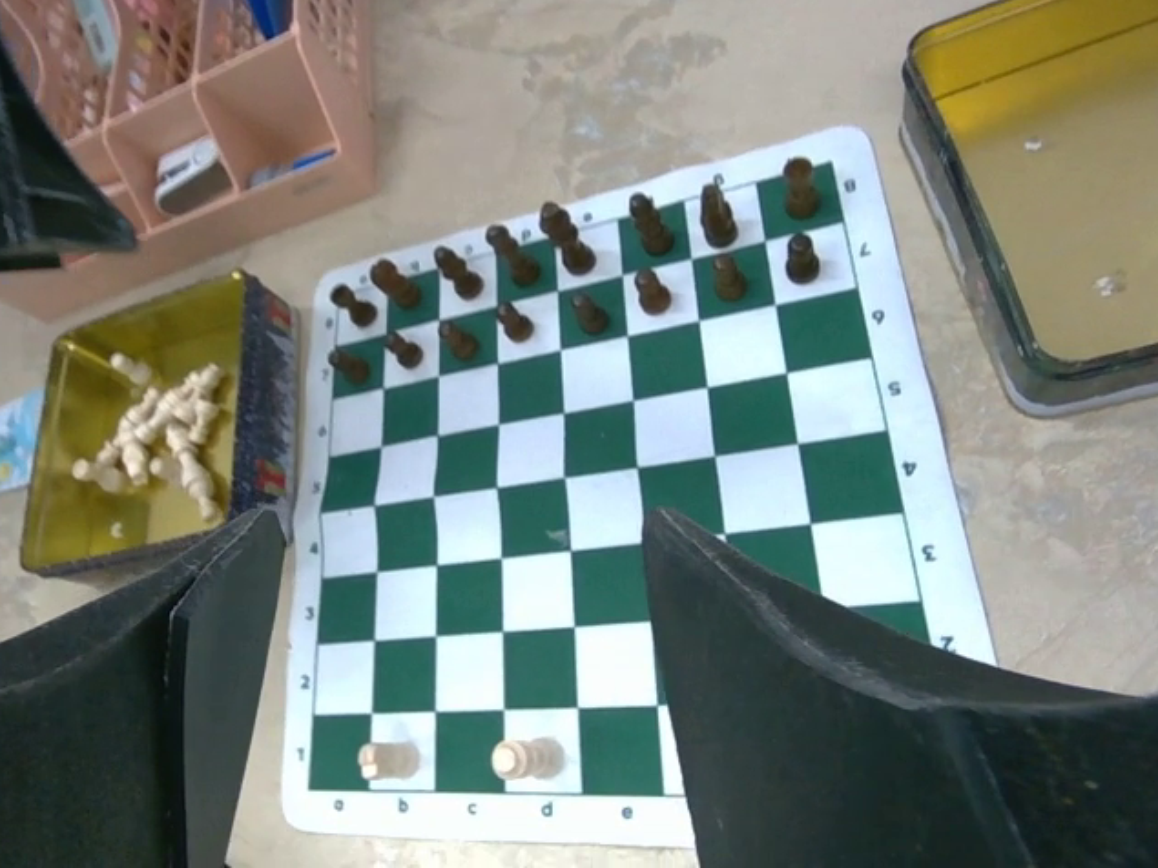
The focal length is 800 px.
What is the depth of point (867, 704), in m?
0.067
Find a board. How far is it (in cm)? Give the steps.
Pixel: (741, 413)
Opposite edges: (294, 601), (942, 443)
Apparent span = sqrt((942 - 294)**2 + (601 - 443)**2) = 667 px
Actual span ~ 33.4 cm
Distance = focal length * actual span / apparent span = 800 * 33.4 / 667 = 40.1 cm
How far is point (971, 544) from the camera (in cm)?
31.9
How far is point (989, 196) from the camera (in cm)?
35.6
